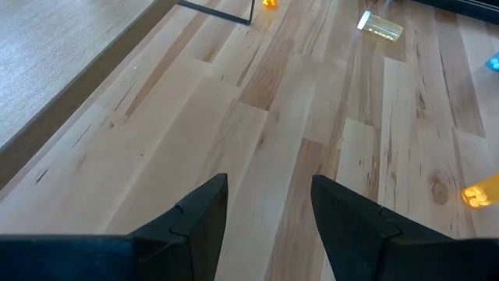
How far in the gripper's pointing direction does the orange bottle at 480,194 lie beyond the fingertips in metres? 0.121
What translation, sideways and vertical only, points the jaws at the orange bottle at 480,194 in metres? right: 0.218 / down: 0.079
